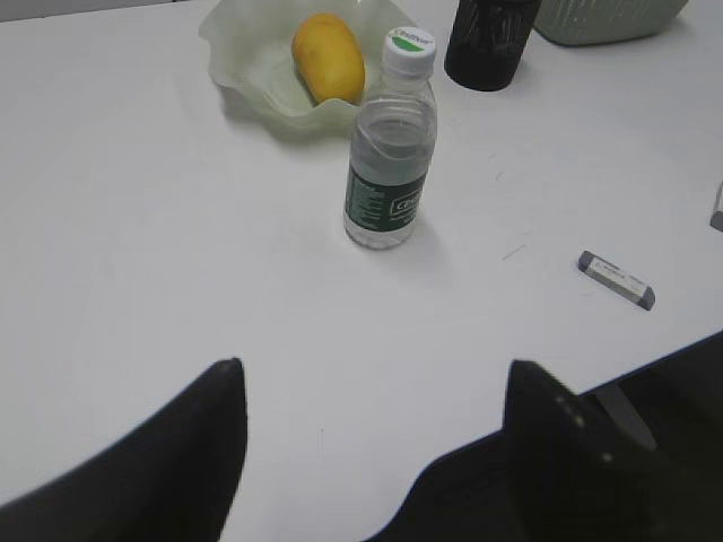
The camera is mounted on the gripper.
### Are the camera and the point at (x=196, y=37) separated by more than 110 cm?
No.

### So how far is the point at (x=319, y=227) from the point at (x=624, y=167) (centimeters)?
~30.4 cm.

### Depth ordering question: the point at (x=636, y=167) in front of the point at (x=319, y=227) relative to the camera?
No.

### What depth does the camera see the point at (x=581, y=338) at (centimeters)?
~40.7 cm.

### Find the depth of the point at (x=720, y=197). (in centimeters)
~51.6 cm.

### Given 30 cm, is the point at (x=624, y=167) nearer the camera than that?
No.

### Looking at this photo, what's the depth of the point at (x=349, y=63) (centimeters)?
~50.9 cm.

